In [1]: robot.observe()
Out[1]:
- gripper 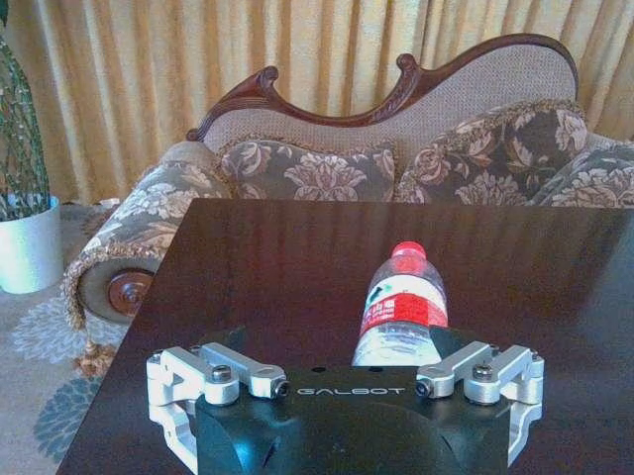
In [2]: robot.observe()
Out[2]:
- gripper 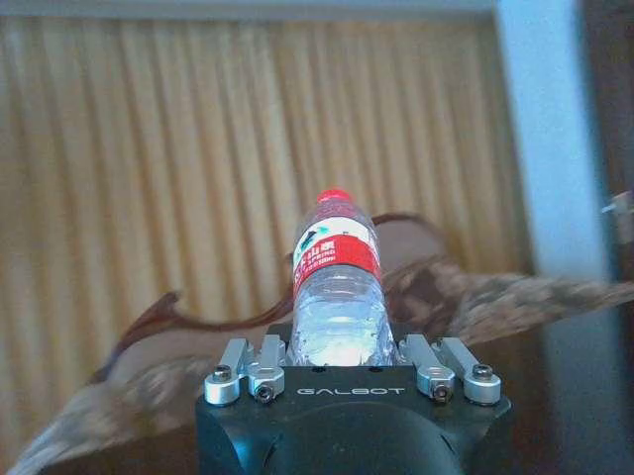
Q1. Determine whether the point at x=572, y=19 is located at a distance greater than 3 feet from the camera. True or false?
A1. true

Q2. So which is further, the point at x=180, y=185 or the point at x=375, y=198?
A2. the point at x=375, y=198

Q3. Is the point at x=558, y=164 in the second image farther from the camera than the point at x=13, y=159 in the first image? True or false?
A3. true

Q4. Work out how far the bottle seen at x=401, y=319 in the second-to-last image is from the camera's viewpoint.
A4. 0.8 feet

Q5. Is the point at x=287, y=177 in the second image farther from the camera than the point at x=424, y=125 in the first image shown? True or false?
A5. true

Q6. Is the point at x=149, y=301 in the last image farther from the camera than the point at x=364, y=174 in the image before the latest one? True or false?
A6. true

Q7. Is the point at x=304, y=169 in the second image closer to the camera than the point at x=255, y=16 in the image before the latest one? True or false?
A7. false

